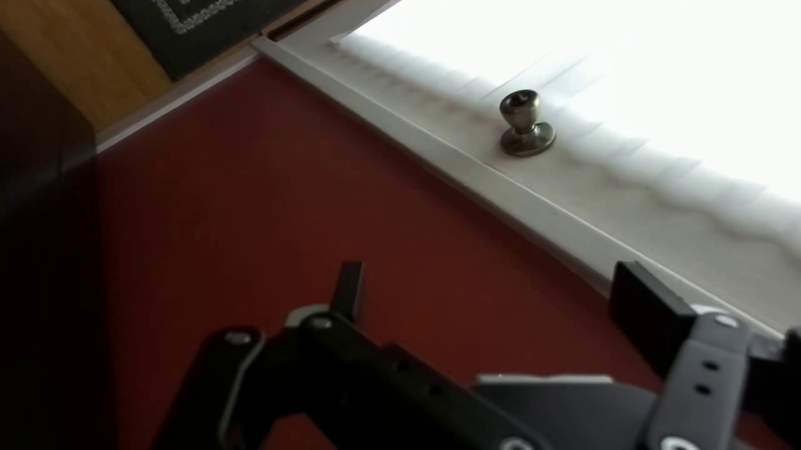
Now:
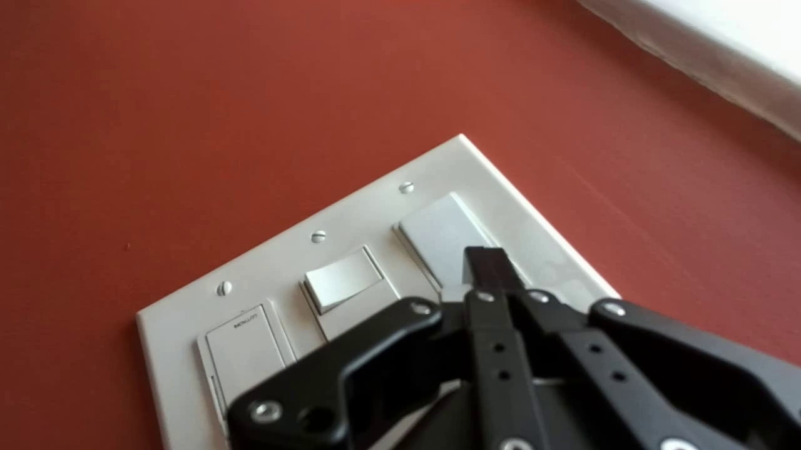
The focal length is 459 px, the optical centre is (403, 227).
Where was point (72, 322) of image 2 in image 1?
out of view
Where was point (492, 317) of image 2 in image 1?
on the gripper
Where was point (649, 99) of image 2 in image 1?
[615, 337]
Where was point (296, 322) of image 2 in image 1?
out of view
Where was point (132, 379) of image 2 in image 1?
out of view
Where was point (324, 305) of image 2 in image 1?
out of view
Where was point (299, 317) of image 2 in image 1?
out of view
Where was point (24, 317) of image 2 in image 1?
out of view
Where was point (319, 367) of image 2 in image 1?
on the gripper
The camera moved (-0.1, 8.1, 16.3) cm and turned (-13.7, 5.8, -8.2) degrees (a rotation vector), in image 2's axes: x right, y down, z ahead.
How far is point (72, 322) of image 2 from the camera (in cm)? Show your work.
In image 1: out of view, so can't triangulate
Depth by eye ≈ 20.8 cm
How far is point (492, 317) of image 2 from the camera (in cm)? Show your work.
In image 1: it moves with the camera, so can't triangulate
Depth by eye ≈ 11.4 cm
